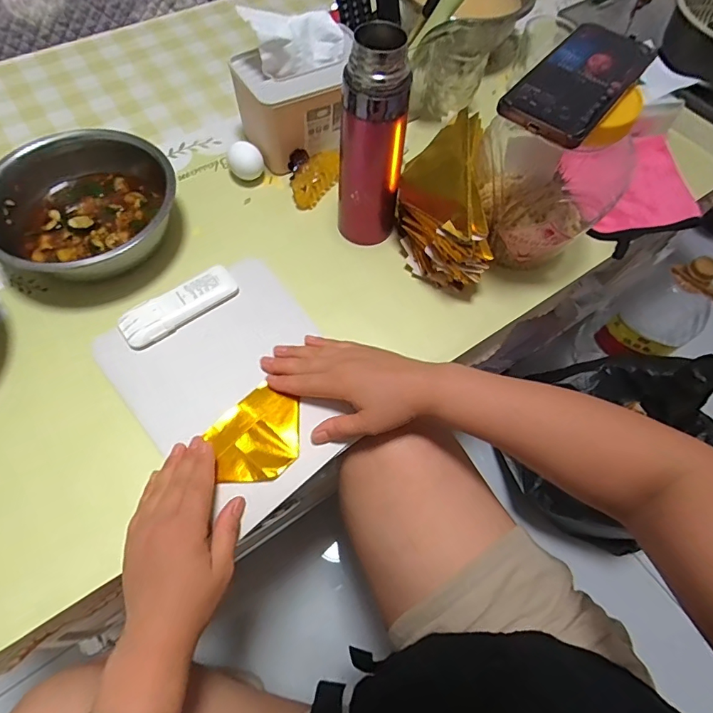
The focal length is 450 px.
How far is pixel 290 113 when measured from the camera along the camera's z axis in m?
0.524

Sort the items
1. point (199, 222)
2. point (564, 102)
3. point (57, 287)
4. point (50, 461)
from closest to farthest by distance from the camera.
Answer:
point (564, 102)
point (50, 461)
point (57, 287)
point (199, 222)

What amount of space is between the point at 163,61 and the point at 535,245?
0.633 m

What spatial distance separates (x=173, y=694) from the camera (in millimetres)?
314

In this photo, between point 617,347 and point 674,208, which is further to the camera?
point 617,347

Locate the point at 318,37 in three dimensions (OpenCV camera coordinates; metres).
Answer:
(-0.047, -0.394, 0.552)

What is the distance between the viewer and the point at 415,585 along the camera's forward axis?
420 mm

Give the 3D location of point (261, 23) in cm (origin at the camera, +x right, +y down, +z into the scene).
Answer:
(-10.6, -37.2, 50.0)

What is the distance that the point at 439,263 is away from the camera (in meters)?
0.484

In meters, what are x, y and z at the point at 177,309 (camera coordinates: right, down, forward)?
(-0.190, -0.050, 0.475)

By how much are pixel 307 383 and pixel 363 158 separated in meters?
0.232

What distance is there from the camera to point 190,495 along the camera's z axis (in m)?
0.363

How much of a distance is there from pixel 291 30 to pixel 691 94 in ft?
1.969

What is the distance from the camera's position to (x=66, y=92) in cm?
65.1

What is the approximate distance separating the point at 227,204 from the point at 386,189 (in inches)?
8.38

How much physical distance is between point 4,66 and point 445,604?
3.064ft

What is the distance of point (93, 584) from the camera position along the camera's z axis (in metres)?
0.408

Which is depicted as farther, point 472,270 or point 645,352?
point 645,352

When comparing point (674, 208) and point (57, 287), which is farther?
point (674, 208)

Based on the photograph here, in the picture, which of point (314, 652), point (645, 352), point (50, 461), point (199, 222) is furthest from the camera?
point (645, 352)

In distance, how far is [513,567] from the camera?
413 millimetres

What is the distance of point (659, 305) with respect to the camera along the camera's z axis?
34.09 inches

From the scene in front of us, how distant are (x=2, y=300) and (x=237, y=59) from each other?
0.388 meters
